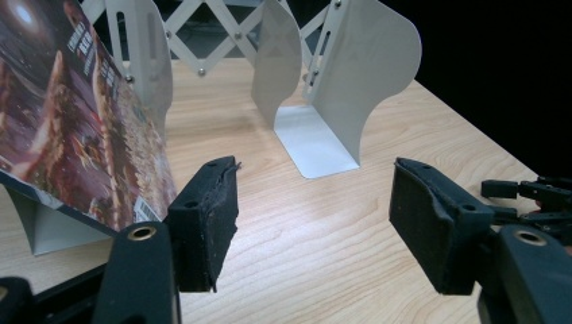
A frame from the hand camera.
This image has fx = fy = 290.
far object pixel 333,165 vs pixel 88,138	pixel 333,165
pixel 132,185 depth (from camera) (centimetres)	21.1
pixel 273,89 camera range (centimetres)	33.6
